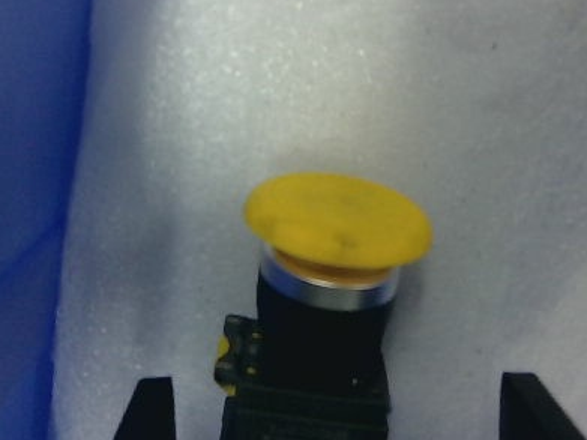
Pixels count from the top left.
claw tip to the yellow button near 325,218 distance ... 4.6 centimeters
